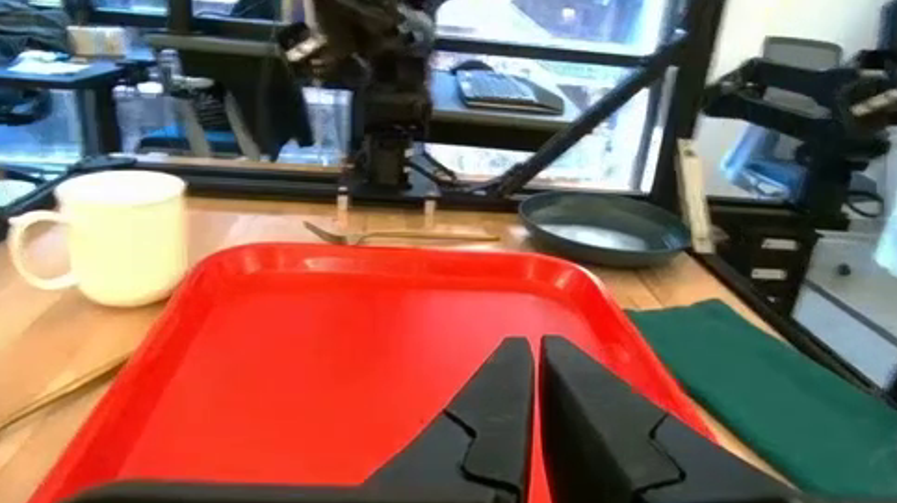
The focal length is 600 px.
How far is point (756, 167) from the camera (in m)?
3.004
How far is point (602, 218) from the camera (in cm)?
78.3
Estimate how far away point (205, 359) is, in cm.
42.7
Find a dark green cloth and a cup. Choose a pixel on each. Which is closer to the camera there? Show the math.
Dark green cloth: pixel (851, 450), depth ≈ 39.4 cm
Cup: pixel (121, 214), depth ≈ 44.2 cm
Compare the depths: 39.4 < 44.2
Closer to the camera: dark green cloth
